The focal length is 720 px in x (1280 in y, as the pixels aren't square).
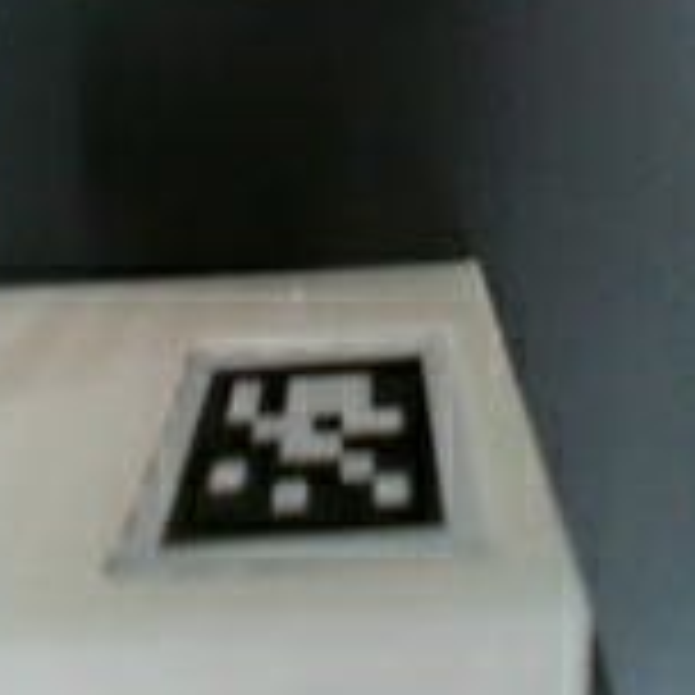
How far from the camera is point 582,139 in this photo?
0.272ft

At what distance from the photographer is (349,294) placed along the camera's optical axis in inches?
3.35

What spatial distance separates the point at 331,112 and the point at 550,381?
0.033m

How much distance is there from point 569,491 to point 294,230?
39mm

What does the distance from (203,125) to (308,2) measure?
0.015 metres

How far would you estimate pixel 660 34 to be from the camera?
0.080m

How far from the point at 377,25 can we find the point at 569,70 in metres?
0.022

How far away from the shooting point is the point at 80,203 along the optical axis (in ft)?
0.280

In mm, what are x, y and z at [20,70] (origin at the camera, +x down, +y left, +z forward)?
(-17, 37, 83)

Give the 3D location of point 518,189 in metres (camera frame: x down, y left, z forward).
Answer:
(-0.010, -0.020, 0.084)

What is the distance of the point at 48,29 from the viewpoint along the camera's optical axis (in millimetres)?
82

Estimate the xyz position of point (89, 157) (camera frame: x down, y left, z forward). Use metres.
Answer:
(-0.012, 0.030, 0.084)

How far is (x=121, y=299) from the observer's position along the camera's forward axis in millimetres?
87

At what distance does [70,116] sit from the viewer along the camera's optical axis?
0.274ft

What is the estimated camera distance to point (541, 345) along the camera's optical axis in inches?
3.44

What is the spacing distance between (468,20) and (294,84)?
20mm

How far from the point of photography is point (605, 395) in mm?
89

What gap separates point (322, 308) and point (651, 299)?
40 mm
